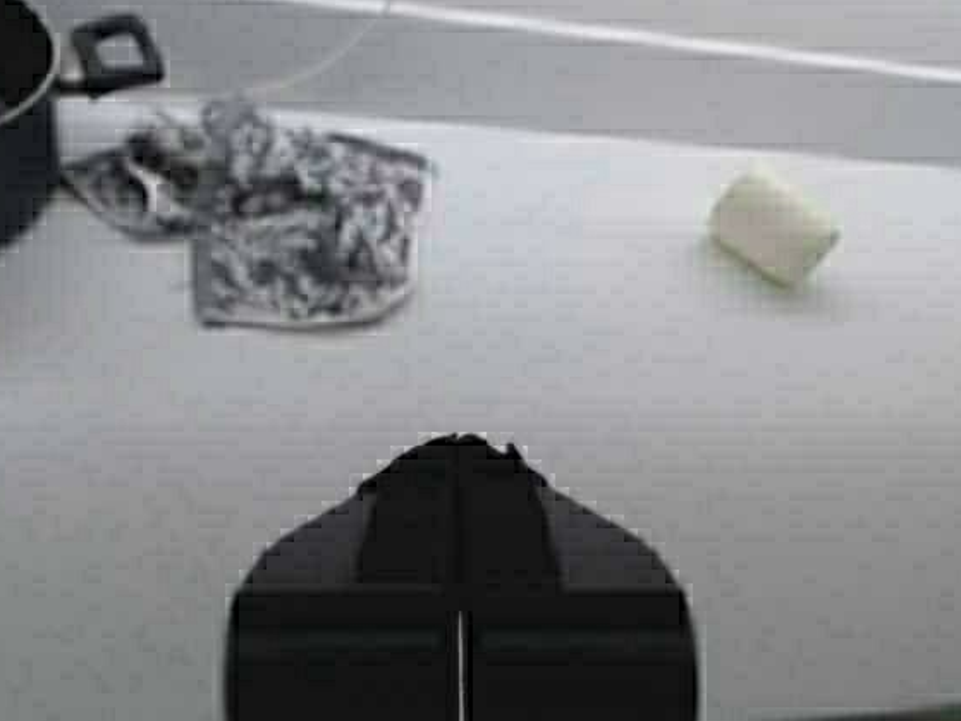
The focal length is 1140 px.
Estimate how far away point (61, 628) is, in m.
0.550
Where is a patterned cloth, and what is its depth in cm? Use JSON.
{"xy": [298, 219], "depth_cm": 74.3}
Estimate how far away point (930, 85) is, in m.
0.989
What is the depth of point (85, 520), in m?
0.593
